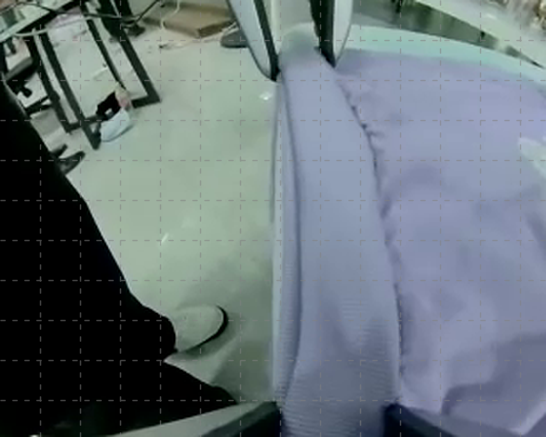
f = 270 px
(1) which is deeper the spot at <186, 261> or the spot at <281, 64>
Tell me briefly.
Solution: The spot at <186, 261> is further.
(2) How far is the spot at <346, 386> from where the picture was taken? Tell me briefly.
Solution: It's roughly 83 millimetres from the lens.
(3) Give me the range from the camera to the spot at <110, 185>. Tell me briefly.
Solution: It's about 1202 millimetres away.
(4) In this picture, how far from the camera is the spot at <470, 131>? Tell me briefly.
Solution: It's 184 millimetres away.
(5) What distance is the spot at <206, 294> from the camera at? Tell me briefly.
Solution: The camera is 799 millimetres from the spot at <206, 294>.
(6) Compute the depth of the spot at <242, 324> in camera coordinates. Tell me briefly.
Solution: Maybe 720 millimetres.
